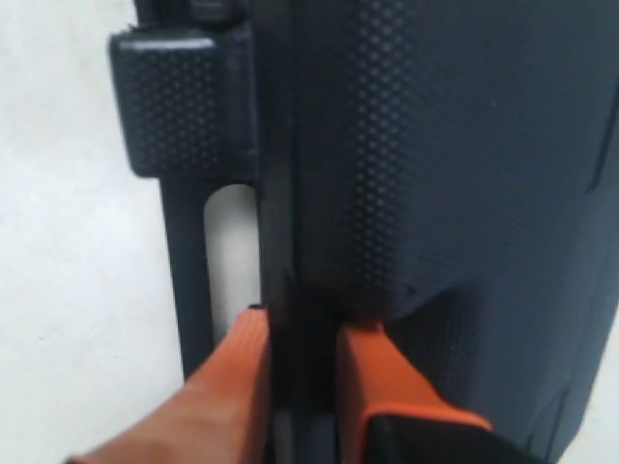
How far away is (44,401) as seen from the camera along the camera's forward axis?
0.21 meters

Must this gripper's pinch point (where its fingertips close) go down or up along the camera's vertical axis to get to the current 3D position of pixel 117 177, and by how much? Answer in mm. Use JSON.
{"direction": "up", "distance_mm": 45}

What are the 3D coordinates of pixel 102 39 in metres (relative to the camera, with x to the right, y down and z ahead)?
(-0.072, -0.061, 0.169)

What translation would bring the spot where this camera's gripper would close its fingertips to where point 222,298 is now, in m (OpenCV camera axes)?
(-0.035, 0.005, 0.081)

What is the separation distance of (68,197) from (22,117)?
0.107 ft

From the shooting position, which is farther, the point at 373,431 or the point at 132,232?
the point at 132,232

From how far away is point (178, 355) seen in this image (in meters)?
0.23

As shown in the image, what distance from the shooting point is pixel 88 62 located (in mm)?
170

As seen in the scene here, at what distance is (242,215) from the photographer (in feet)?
0.62

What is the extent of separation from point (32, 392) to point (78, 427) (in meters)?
0.03

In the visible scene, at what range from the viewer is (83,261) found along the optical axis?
0.20m

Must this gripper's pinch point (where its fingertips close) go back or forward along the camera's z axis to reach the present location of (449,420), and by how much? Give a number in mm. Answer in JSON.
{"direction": "back", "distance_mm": 50}

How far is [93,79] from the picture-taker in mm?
172

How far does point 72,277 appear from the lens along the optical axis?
19.5 centimetres

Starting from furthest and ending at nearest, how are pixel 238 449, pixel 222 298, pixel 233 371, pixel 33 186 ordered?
pixel 222 298
pixel 33 186
pixel 233 371
pixel 238 449

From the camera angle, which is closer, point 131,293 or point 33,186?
point 33,186

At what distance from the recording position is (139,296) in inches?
8.23

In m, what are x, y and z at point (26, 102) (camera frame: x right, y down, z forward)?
(-0.098, -0.038, 0.168)

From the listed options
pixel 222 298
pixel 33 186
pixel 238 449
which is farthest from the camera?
pixel 222 298

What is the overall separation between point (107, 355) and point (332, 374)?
0.482 ft

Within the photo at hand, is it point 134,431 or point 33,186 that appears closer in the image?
point 134,431

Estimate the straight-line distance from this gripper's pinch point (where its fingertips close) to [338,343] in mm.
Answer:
21

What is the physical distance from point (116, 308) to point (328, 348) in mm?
135

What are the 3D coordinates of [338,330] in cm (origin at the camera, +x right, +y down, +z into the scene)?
(0.7, 2.5, 10.2)

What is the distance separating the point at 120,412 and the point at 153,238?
0.293ft

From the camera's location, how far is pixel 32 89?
16.7cm
